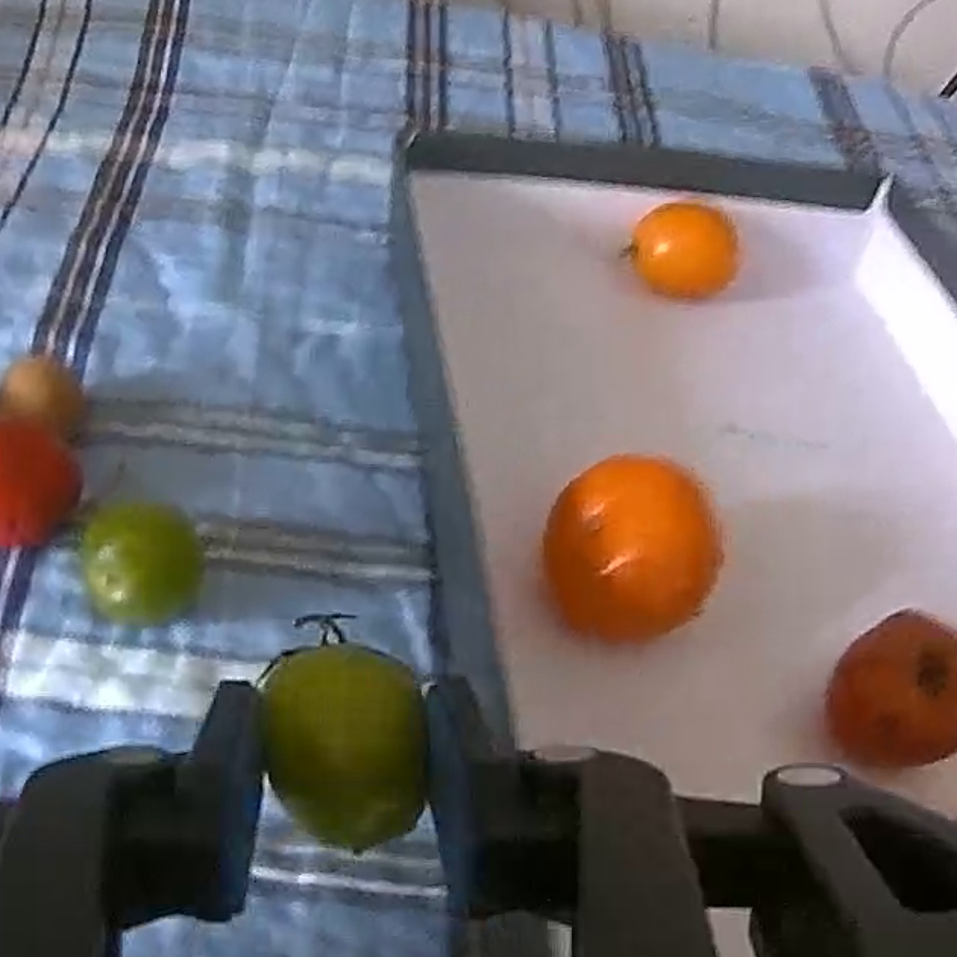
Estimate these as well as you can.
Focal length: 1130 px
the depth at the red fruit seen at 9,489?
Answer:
~24.1 cm
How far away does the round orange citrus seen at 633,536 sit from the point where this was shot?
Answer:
~22.1 cm
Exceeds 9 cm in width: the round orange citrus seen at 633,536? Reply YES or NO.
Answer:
NO
